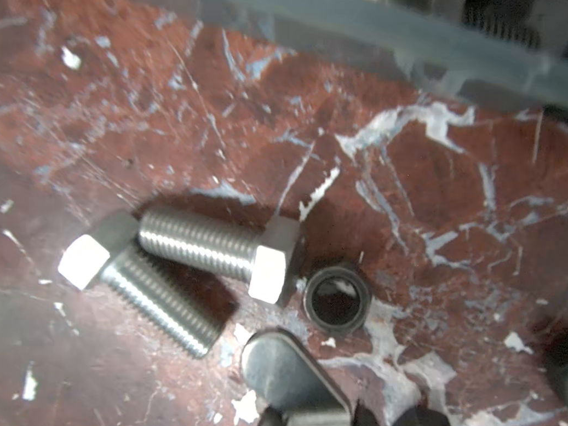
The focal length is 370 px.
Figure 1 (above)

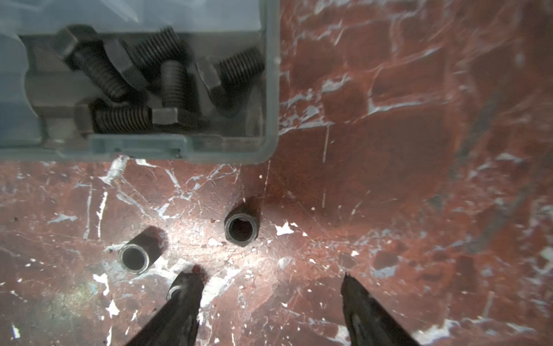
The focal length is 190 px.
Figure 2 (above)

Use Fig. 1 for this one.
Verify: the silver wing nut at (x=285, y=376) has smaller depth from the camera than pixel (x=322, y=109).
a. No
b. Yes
b
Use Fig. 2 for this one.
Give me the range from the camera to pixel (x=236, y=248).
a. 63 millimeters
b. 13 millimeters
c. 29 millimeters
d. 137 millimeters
d
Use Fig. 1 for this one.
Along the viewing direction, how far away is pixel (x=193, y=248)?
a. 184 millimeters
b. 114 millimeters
b
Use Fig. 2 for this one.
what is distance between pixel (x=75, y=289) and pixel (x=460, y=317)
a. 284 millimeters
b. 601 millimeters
a
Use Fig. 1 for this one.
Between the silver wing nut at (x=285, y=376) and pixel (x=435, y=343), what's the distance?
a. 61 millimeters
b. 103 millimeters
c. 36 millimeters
a
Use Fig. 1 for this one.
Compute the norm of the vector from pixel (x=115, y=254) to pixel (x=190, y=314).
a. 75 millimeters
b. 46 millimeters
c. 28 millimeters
c
